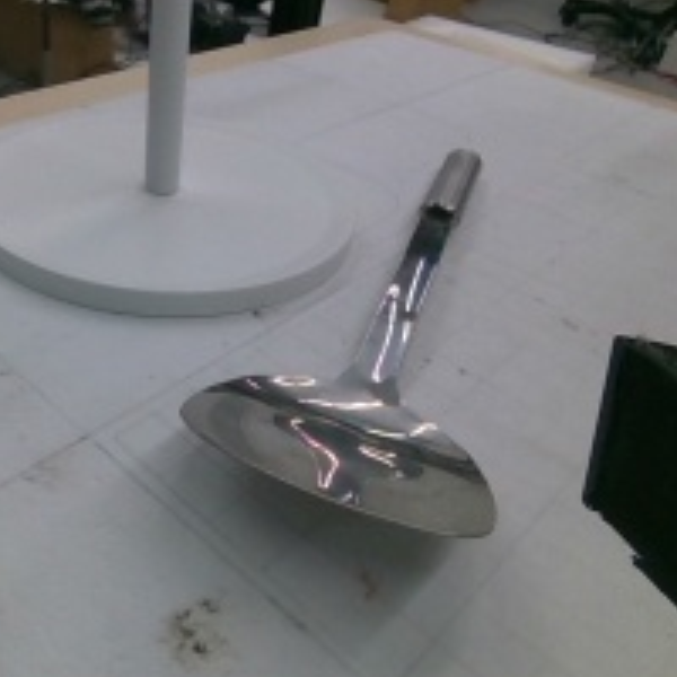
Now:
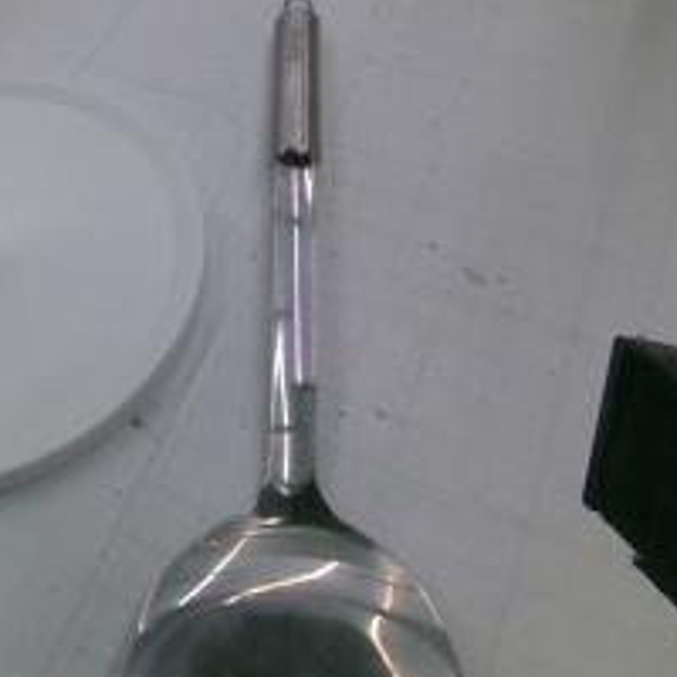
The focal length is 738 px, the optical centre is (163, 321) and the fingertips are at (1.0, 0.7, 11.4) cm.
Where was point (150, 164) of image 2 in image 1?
[322, 190]
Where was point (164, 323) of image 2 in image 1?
[298, 262]
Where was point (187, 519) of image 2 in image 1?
[276, 373]
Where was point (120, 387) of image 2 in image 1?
[246, 279]
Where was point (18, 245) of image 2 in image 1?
[206, 197]
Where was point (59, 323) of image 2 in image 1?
[218, 240]
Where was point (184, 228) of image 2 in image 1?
[336, 225]
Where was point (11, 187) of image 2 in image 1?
[212, 173]
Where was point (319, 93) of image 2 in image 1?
[470, 196]
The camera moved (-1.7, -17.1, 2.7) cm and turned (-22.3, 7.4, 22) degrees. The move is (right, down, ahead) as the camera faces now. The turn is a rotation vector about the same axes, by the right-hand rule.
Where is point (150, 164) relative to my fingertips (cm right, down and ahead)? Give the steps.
Same point in image 1: (322, 190)
Lens distortion: small
Corrected for the turn = (322, 190) rotated by (22.3, -7.4, -22) degrees = (114, -178)
Shift in y = -178 - 164 = -342 px
Pixels from centre = -178 - 321 = -499 px
Depth = (focal length * move down - pixels from centre * move ahead) / shift = (738 * (-17.1) - (-499) * 2.7) / (-342) = (-12619.8 - (-1347.3)) / (-342) = -11272.5 / (-342) = 33.0 cm
Right of the camera = (x - centre x) * depth / focal length = (150 - 163) * 33.0 / 738 = -0.6 cm
Down from the camera = (y - centre y) * depth / focal length = (164 - 321) * 33.0 / 738 = -7.0 cm
Offset = (right, down, depth) - fingertips = (-0.6, -7.0, 33.0) - (1.0, 0.7, 11.4) = (-1.6, -7.7, 21.6) cm
Between the fingers? no
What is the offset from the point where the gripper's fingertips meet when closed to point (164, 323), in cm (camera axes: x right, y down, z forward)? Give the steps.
Same point in image 1: (298, 262)
Lens distortion: small
Corrected for the turn = (298, 262) rotated by (22.3, -7.4, -22) degrees = (118, -78)
Shift in y = -78 - 323 = -401 px
Pixels from centre = -78 - 321 = -399 px
Depth = (focal length * move down - pixels from centre * move ahead) / shift = (738 * (-17.1) - (-399) * 2.7) / (-401) = (-12619.8 - (-1077.3)) / (-401) = -11542.5 / (-401) = 28.8 cm
Right of the camera = (x - centre x) * depth / focal length = (164 - 163) * 28.8 / 738 = 0.0 cm
Down from the camera = (y - centre y) * depth / focal length = (323 - 321) * 28.8 / 738 = 0.1 cm
Offset = (right, down, depth) - fingertips = (0.0, 0.1, 28.8) - (1.0, 0.7, 11.4) = (-1.0, -0.6, 17.4) cm
Between the fingers? no
